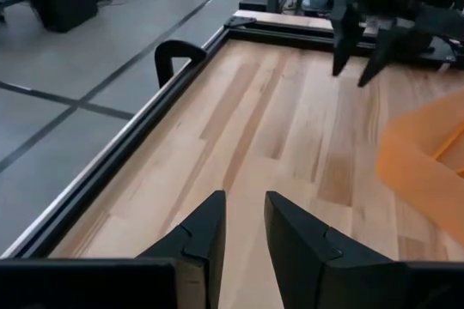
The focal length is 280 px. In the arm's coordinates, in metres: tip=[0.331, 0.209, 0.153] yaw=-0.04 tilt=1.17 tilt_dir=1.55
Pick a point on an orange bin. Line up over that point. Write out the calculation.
Orange bin: pixel (437, 189)
Where the gripper would land: below the image
Offset right in the image ≈ 0.193 m
Offset up in the image ≈ 0.110 m
Image right, in the arm's axes = (cos(yaw), sin(yaw)) = (cos(-0.04), sin(-0.04)) = (0.999, -0.040)
Image up, in the arm's axes = (-sin(yaw), cos(yaw)) = (0.040, 0.999)
Move = offset right × image right + offset up × image up = 0.193 × (0.999, -0.040) + 0.110 × (0.040, 0.999) = (0.197, 0.102) m
Target = tip + move = (0.331, 0.209) + (0.197, 0.102) = (0.528, 0.311) m
Length of the move = √(0.197² + 0.102²) = 0.222 m
Lined up to begin with (within 0.02 m)? 0.222 ≥ 0.02, so no
